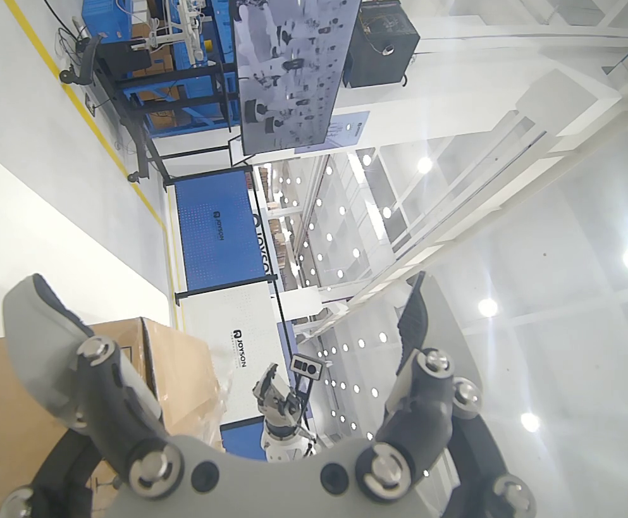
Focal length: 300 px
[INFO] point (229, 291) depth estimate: 3.19 m.
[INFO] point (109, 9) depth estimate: 1.97 m.
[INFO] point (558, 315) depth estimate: 4.20 m.
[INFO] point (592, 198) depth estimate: 4.04 m.
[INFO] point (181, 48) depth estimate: 2.37 m.
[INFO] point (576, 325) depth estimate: 4.03 m.
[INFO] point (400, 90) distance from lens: 3.31 m.
